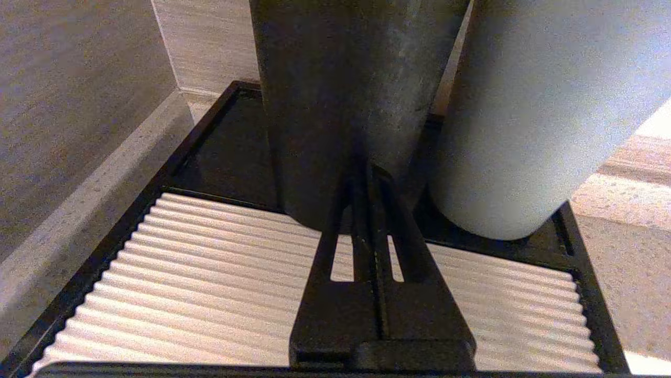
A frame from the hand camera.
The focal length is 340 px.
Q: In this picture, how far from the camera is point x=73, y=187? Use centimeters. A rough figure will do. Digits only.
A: 20
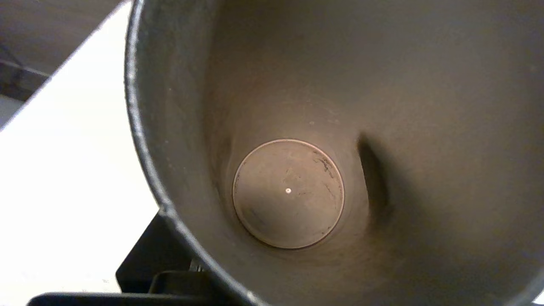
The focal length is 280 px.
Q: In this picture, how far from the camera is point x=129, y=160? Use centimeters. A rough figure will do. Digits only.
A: 18
